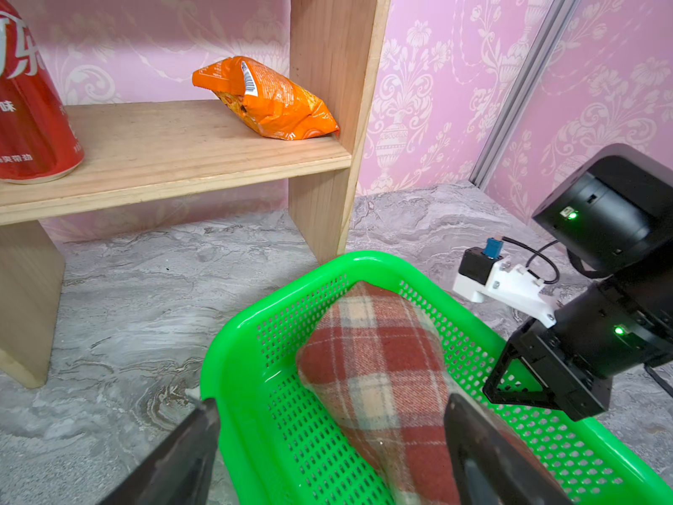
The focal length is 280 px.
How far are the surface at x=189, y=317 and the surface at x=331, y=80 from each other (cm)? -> 35.0
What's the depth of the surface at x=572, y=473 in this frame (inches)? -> 10.4
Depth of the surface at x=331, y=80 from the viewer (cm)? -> 33.4
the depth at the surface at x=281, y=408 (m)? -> 0.325
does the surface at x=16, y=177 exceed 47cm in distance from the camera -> no
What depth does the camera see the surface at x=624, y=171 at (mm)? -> 174
